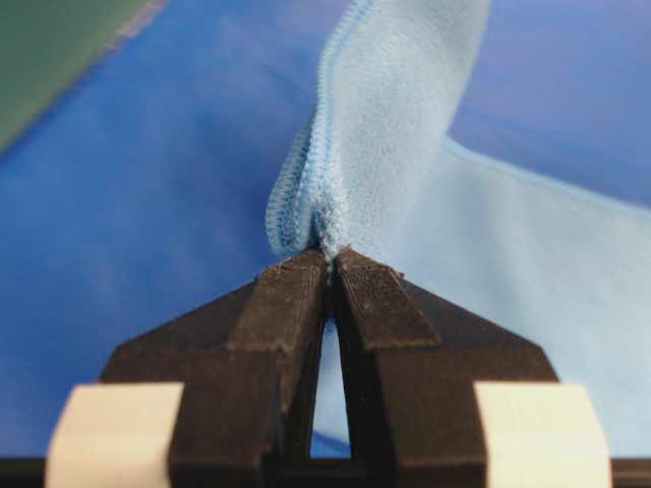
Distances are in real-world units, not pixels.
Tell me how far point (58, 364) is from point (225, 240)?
0.617 feet

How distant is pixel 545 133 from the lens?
0.306 metres

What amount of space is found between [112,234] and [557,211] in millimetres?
191

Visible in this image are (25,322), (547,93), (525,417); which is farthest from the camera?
(547,93)

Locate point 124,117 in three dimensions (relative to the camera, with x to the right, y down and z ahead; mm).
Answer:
(-91, -59, 310)

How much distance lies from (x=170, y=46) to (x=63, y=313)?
150mm

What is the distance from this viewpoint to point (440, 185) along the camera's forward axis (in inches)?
11.32

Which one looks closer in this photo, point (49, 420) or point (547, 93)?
point (49, 420)

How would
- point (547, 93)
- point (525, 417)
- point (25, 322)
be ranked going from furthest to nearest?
1. point (547, 93)
2. point (25, 322)
3. point (525, 417)

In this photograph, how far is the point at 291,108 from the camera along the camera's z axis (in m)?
0.313

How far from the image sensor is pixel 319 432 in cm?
23.8

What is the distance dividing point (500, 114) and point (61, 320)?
220mm

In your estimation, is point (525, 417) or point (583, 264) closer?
point (525, 417)

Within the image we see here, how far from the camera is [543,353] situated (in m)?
0.091

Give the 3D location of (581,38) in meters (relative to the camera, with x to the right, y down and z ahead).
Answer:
(0.140, -0.106, 0.336)

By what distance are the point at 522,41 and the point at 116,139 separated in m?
0.211

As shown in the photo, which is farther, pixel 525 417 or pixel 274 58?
pixel 274 58

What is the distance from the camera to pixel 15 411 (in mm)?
90

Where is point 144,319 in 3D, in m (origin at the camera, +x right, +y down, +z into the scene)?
(-0.028, 0.013, 0.107)

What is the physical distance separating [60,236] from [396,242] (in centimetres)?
14.4

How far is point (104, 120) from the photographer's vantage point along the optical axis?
0.310 m

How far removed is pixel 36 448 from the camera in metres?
0.087

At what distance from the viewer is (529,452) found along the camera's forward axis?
3.38 inches
